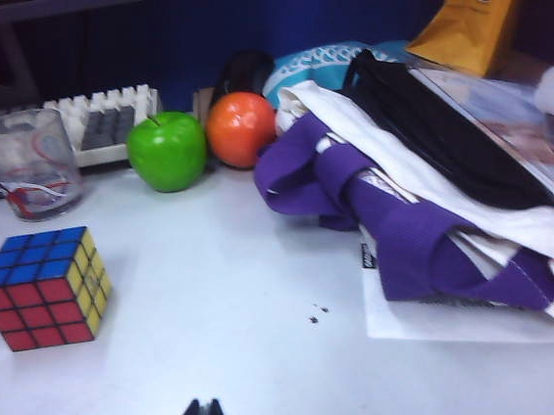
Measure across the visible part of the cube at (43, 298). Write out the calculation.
True span ≈ 7.6 cm
Edges: (34, 234), (51, 345)
Apparent span = √((51 − 34)² + (345 − 234)²) = 112 px
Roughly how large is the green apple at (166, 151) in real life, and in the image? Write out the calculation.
True span ≈ 7.9 cm
Edges: (166, 112), (166, 191)
Apparent span = 191 − 112 = 79 px
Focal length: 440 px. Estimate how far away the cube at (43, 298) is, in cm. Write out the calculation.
Distance from the camera = focal length × true span ÷ apparent span = 440 × 7.6 ÷ 112 = 29.9 cm
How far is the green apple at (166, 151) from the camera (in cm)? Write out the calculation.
Distance from the camera = focal length × true span ÷ apparent span = 440 × 7.9 ÷ 79 = 44.0 cm
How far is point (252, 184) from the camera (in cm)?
45.3
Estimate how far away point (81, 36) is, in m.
0.573
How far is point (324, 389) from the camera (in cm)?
24.7
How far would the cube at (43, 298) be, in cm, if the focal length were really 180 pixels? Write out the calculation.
Distance from the camera = focal length × true span ÷ apparent span = 180 × 7.6 ÷ 112 = 12.2 cm
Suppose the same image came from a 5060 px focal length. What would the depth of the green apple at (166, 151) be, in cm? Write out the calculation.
Distance from the camera = focal length × true span ÷ apparent span = 5060 × 7.9 ÷ 79 = 506.0 cm
